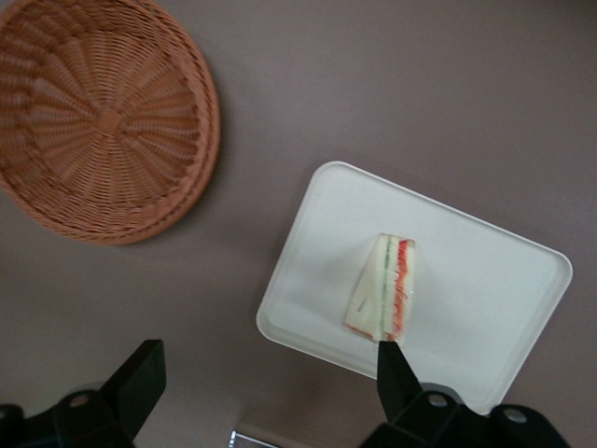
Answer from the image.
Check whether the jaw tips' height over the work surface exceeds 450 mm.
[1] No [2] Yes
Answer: 1
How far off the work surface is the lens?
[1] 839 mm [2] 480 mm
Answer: 2
